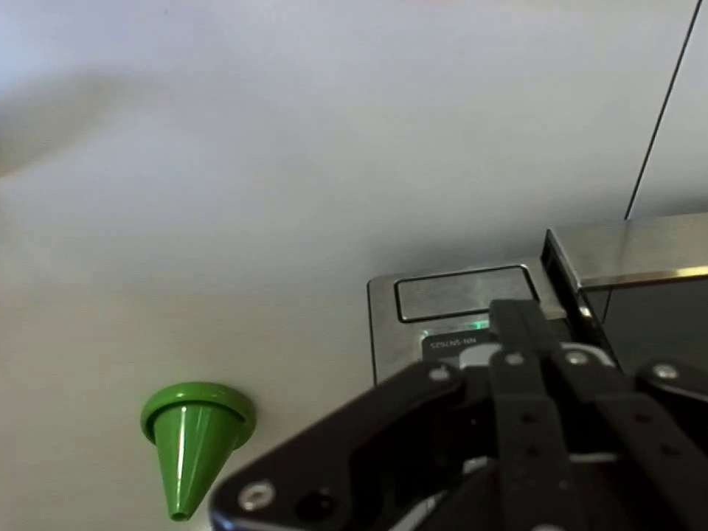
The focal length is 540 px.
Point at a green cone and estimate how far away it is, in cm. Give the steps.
Position in the image: (199, 419)
Edges: (143, 409), (221, 467)
Apparent size = sqrt((221 - 143)**2 + (467 - 409)**2) = 97 px
Physical size ~ 6.0 cm
Depth = focal length * physical size / apparent size = 540 * 6.0 / 97 = 33.4 cm
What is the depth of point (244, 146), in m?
0.239
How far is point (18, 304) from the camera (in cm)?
28.0
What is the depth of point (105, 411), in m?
0.344
